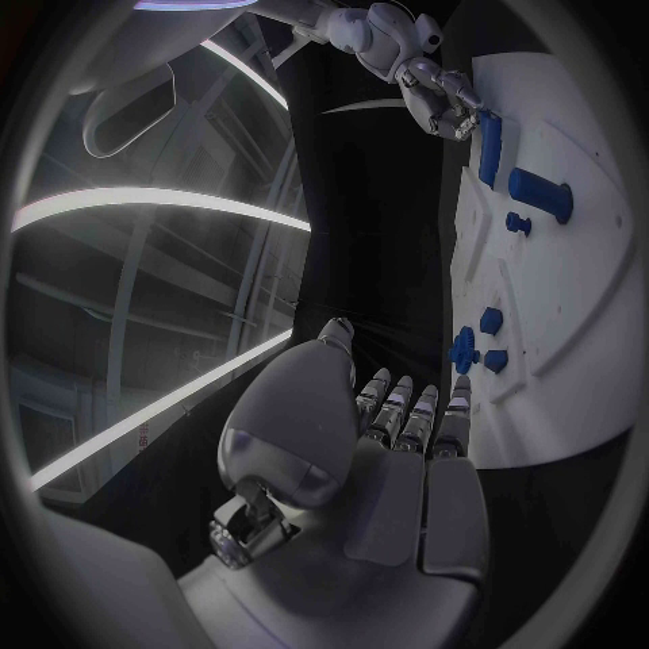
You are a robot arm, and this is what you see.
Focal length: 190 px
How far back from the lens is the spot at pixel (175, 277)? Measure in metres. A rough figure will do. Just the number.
1.6
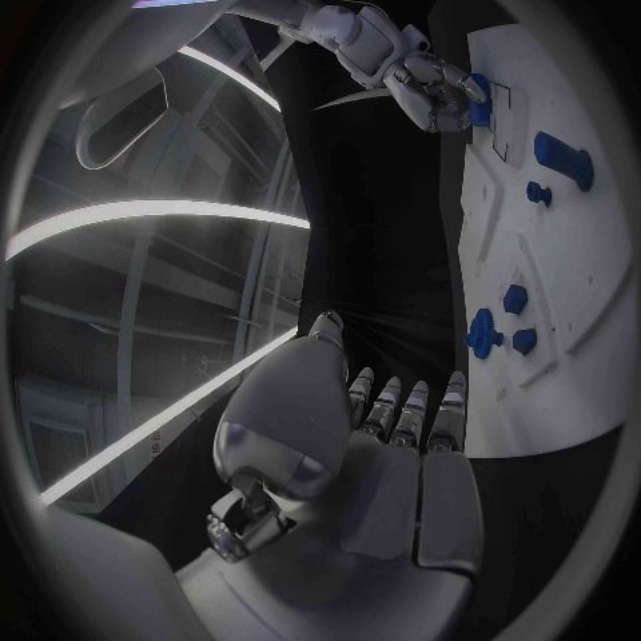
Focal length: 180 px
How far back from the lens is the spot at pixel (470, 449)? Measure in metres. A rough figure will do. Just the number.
0.2
